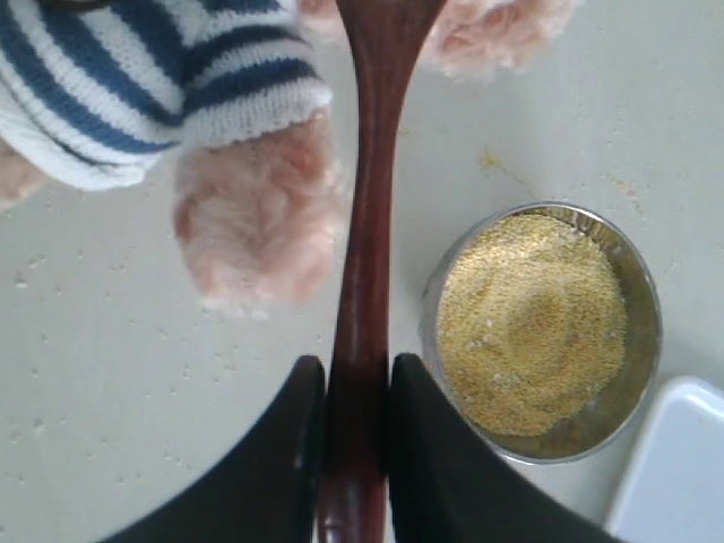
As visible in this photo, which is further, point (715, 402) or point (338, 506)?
point (715, 402)

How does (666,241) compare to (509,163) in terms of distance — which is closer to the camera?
(509,163)

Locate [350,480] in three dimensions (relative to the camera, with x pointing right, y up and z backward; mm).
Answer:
(-2, -41, -99)

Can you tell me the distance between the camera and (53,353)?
0.949ft

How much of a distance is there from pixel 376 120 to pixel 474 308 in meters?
0.21

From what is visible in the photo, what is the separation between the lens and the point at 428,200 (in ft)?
1.16

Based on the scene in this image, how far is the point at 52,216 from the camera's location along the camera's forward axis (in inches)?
11.59

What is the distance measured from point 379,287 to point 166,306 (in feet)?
0.75

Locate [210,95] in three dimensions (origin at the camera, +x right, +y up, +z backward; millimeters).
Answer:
(-40, 41, -151)

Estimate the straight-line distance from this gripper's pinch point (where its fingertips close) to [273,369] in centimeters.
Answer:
20.9

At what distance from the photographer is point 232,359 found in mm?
314

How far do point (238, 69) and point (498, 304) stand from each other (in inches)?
8.38

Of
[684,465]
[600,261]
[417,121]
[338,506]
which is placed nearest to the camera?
[338,506]

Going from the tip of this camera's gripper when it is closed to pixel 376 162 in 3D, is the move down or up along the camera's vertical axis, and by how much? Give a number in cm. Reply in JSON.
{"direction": "up", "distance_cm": 4.9}

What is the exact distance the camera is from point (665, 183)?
0.41m

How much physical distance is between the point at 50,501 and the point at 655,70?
1.544 ft

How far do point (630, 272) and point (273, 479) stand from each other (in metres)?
0.30

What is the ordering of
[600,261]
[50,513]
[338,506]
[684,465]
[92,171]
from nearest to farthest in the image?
[338,506]
[92,171]
[50,513]
[600,261]
[684,465]

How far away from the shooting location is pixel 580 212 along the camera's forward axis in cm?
30.7

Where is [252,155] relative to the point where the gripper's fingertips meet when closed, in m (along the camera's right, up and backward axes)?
(-0.026, 0.055, -0.021)

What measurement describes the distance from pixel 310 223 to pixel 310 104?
0.116ft

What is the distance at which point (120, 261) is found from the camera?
11.87 inches

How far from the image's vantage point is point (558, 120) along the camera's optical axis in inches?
15.12

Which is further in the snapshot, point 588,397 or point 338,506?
point 588,397

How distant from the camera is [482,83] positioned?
0.37 m

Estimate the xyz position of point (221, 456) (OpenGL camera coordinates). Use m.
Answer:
(-0.076, -0.114, -0.308)

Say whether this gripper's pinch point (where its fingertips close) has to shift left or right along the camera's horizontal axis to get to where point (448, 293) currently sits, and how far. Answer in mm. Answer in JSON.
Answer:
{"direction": "right", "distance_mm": 49}
